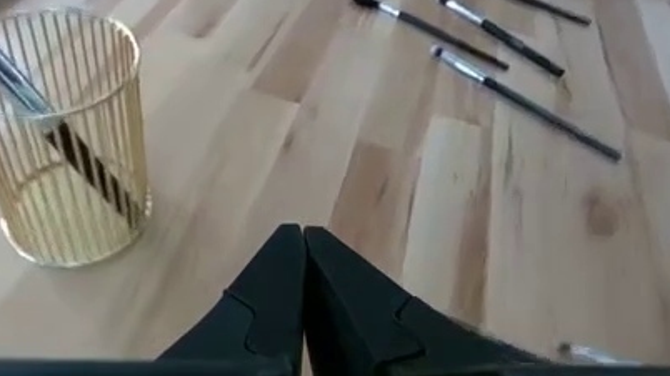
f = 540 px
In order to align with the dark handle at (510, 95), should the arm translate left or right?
right
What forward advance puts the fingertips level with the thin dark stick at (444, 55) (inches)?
~13.4 in
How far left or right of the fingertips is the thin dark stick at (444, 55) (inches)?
5.3 in right
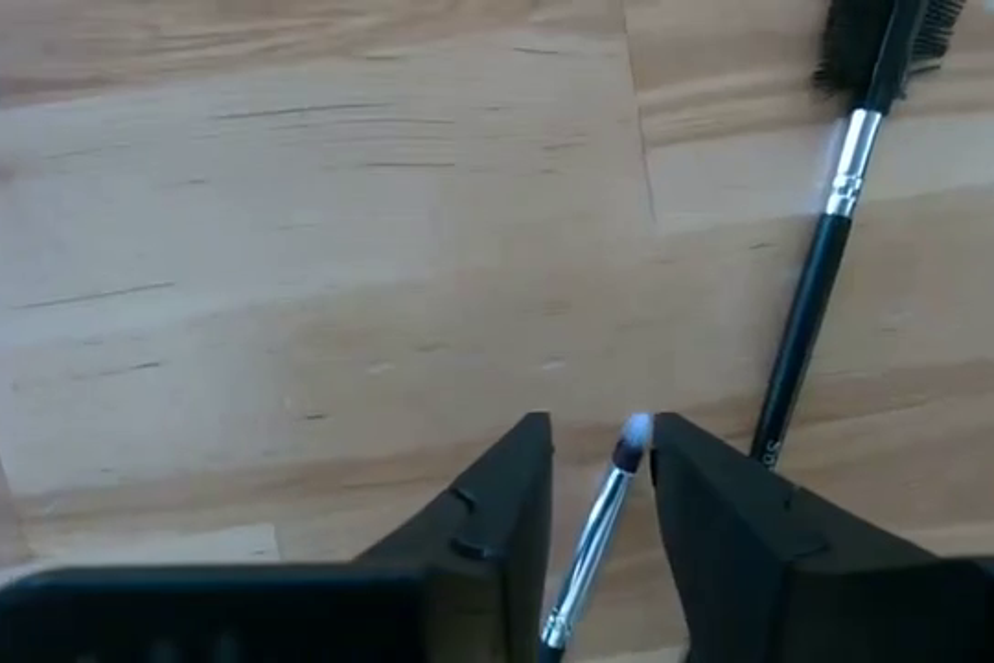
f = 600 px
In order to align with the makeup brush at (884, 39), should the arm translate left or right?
right
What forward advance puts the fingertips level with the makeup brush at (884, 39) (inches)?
~1.2 in
